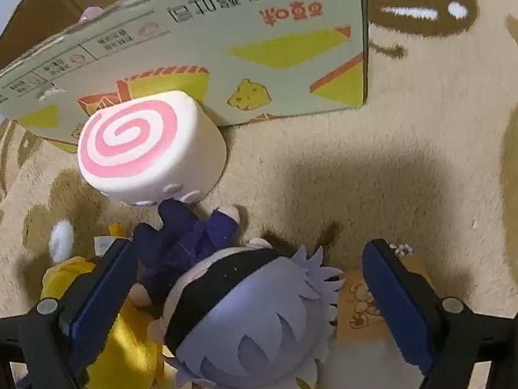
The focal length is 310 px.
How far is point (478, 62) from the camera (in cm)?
15.5
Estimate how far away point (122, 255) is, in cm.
9.9
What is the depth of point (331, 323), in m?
0.107
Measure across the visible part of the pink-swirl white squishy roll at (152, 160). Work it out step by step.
Actual span ≈ 5.7 cm
Edges: (139, 98), (162, 201)
Apparent span = sqrt((162 - 139)^2 + (201 - 98)^2) = 106 px
